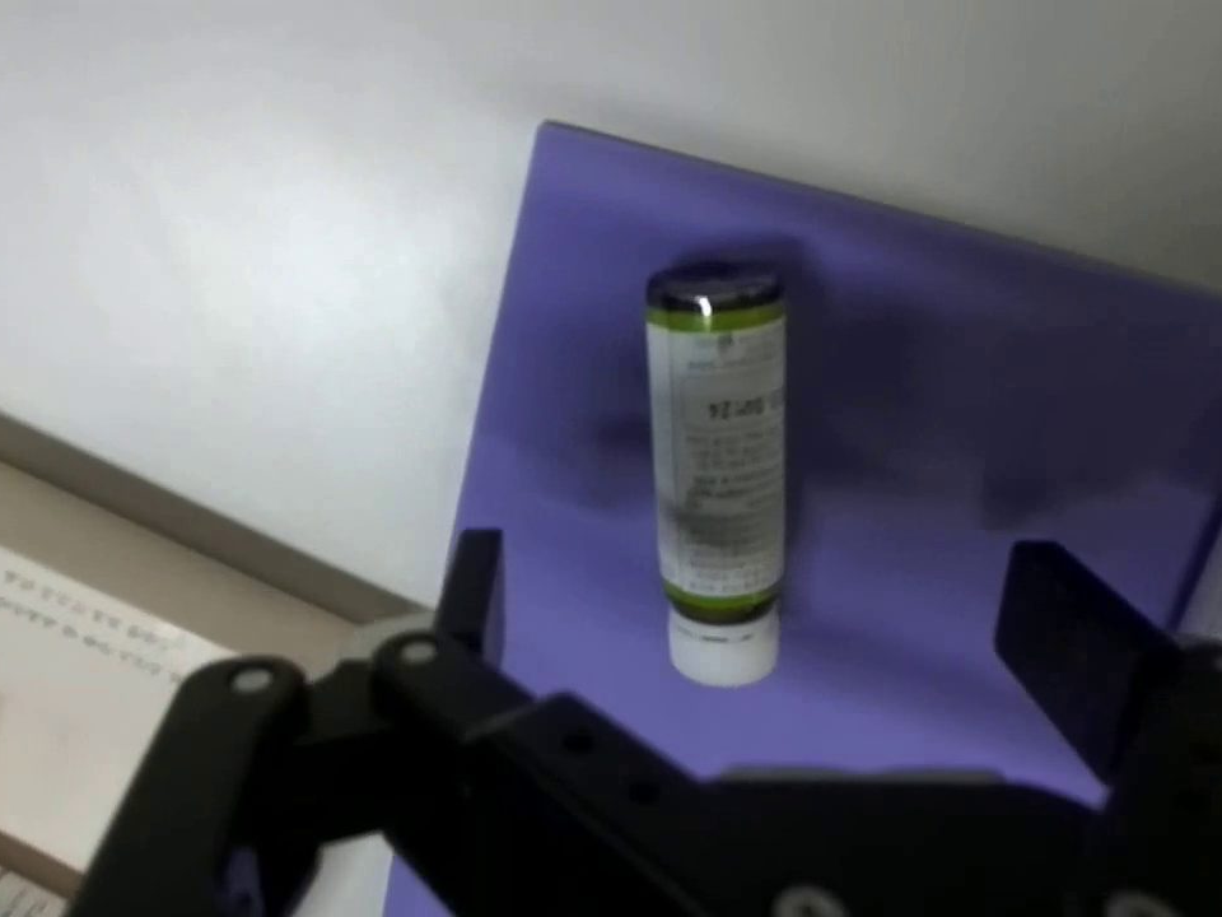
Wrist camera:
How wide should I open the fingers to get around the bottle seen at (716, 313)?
1.0 inches.

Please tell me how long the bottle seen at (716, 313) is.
3.4 inches.

